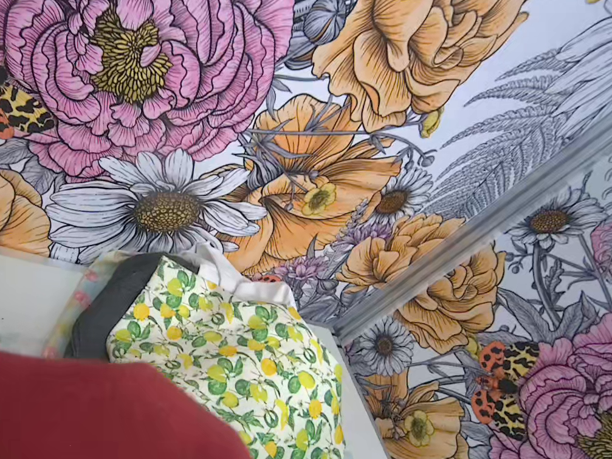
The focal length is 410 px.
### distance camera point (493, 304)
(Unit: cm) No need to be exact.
About 88 centimeters.

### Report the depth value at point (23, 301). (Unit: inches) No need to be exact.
About 18 inches.

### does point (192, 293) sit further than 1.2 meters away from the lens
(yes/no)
No.

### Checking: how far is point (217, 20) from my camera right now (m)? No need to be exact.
About 0.46 meters.

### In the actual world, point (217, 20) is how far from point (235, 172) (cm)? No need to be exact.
About 20 centimeters.

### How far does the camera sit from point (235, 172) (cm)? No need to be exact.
About 61 centimeters.

